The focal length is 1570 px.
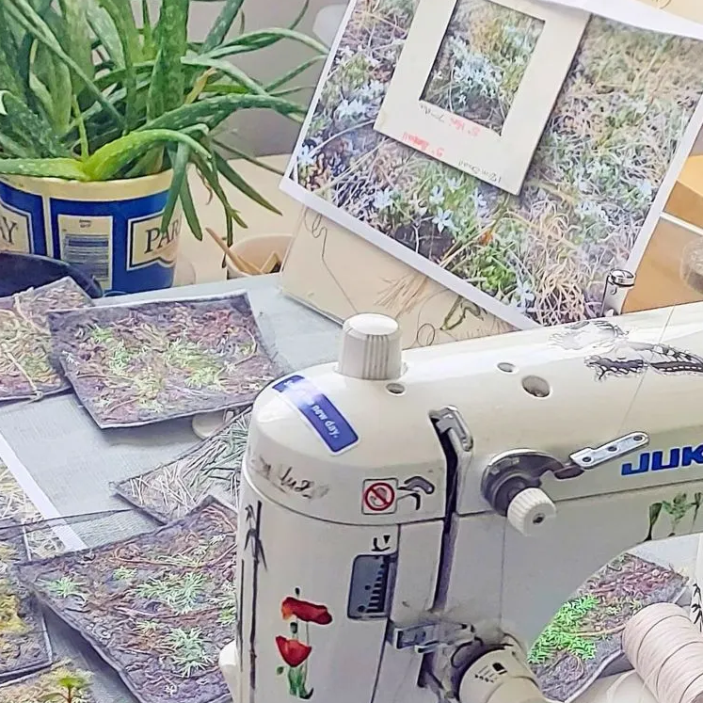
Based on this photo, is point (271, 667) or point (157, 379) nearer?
point (271, 667)

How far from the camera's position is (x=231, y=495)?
3.23 ft

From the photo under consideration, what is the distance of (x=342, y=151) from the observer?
119 cm

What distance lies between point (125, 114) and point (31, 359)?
0.88ft

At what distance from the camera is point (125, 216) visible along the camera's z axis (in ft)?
4.05

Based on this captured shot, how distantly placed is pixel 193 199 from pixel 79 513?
503 millimetres

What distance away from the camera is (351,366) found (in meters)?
0.59

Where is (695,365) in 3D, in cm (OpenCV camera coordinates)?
(14, 1, 62)

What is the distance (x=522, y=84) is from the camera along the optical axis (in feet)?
3.51

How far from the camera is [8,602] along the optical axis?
87 cm

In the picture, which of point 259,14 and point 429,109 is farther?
point 259,14

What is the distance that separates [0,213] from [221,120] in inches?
7.4

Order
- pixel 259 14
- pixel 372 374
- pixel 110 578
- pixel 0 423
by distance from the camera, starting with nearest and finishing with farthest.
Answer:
pixel 372 374 < pixel 110 578 < pixel 0 423 < pixel 259 14

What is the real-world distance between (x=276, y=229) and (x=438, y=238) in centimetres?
35

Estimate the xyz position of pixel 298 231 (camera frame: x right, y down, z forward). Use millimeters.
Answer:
(-41, -93, 1224)

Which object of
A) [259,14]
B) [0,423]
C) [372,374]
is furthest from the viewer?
[259,14]

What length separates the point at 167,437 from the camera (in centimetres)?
107

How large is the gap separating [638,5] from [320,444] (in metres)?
0.55

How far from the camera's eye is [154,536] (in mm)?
938

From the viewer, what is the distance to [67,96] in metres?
1.27

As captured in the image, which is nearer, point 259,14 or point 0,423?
point 0,423

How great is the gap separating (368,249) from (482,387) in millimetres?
581

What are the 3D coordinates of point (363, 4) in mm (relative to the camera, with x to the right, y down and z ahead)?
(9, -263, 1188)
